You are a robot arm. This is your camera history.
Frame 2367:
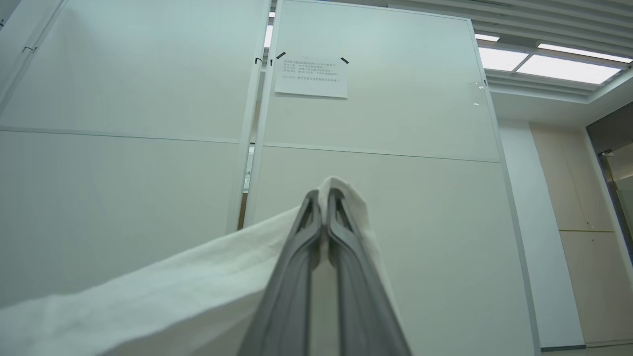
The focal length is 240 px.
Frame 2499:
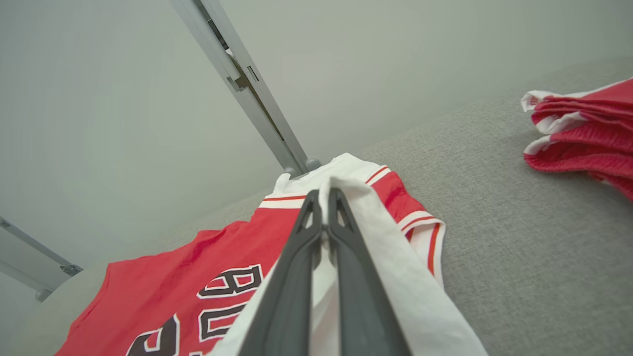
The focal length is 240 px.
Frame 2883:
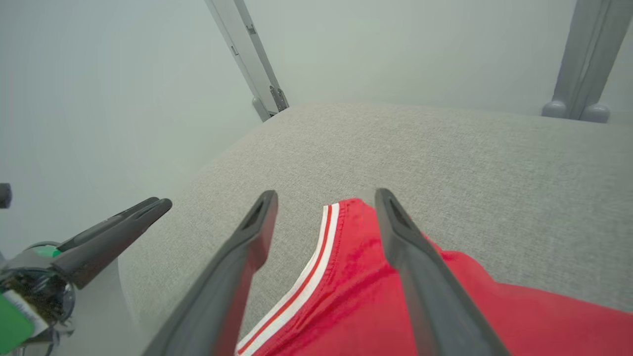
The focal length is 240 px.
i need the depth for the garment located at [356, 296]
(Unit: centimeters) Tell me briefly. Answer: 18.0 cm from the camera.
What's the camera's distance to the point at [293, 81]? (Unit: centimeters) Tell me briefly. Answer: It's roughly 101.6 cm from the lens.
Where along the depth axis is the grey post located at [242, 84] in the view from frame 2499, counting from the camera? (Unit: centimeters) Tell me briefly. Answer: Maybe 54.8 cm.
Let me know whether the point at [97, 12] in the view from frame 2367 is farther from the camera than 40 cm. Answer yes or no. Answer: yes
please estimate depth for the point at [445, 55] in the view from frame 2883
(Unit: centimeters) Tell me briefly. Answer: Its depth is about 57.7 cm.
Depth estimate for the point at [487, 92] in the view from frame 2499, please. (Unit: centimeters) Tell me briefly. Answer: Maybe 55.0 cm.
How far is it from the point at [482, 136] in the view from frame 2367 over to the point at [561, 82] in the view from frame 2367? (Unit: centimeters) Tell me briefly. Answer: About 239.2 cm apart.
